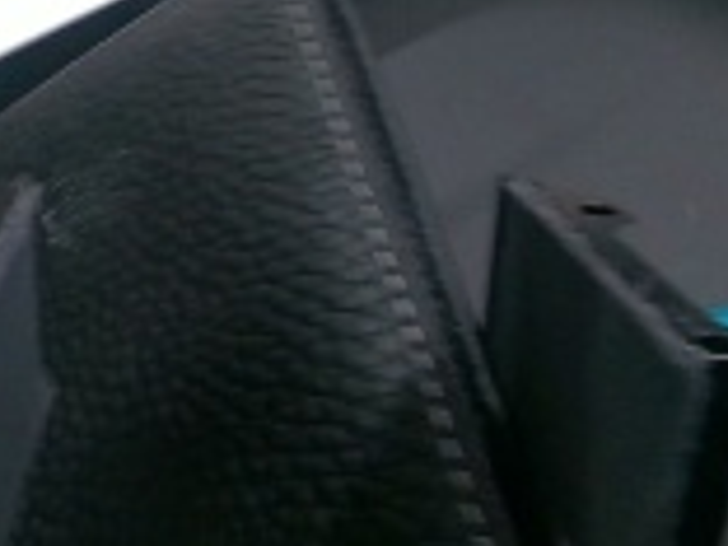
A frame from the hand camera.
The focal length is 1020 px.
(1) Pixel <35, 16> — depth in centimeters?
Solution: 23.3 centimeters.
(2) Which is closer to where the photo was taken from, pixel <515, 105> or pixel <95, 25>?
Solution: Pixel <95, 25>.
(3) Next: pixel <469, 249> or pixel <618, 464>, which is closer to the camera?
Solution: Pixel <618, 464>.
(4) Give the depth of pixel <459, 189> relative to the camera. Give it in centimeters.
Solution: 20.7 centimeters.
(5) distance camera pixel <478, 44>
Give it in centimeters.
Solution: 23.5 centimeters.
